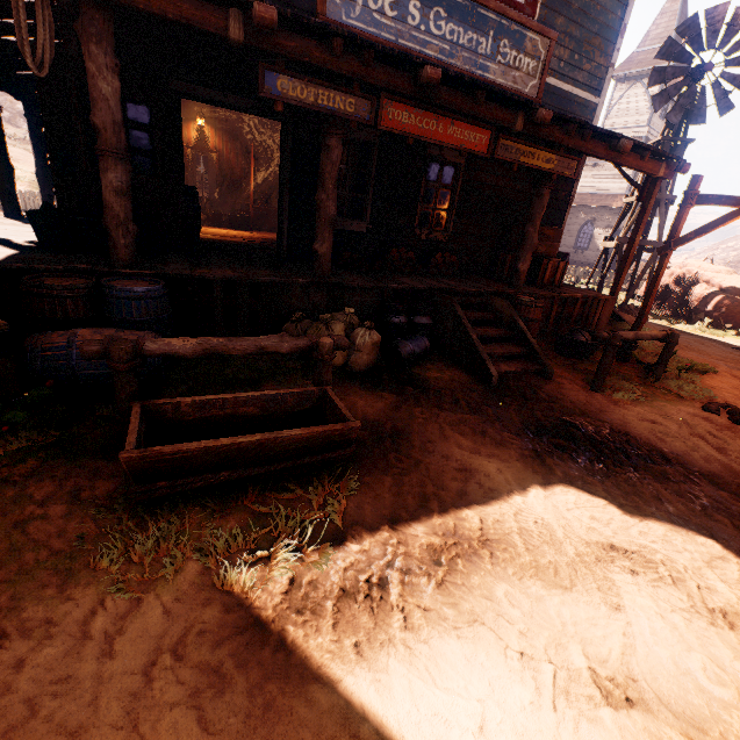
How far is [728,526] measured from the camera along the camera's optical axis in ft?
10.0

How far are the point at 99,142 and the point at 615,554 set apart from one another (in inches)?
235

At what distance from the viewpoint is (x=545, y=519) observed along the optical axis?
9.34 feet

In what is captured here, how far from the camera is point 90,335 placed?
3389 millimetres

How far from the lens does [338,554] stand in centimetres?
232

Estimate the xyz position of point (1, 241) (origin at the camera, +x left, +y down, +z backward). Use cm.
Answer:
(491, -172, -495)

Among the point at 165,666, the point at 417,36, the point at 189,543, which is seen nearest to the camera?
the point at 165,666

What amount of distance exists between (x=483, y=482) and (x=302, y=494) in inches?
61.3

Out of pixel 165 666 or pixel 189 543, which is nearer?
pixel 165 666

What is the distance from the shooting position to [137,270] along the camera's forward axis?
4.33 metres

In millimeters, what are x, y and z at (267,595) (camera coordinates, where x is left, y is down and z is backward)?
(554, 1223, -2010)

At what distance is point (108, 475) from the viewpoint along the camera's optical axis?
2659 millimetres

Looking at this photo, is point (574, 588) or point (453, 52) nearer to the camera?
point (574, 588)

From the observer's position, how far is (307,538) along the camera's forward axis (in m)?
2.29

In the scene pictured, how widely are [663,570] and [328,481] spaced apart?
2398mm

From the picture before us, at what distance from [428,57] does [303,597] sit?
19.5 feet

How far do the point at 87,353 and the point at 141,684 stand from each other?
6.59 feet

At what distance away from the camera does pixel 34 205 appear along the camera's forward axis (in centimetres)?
1849

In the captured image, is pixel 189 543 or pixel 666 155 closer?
pixel 189 543

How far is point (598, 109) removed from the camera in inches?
337

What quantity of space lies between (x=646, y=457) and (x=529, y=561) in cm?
245

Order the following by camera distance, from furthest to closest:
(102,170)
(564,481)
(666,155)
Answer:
(666,155) → (102,170) → (564,481)

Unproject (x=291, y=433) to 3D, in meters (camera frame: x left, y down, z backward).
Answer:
(0.55, 0.44, -2.57)
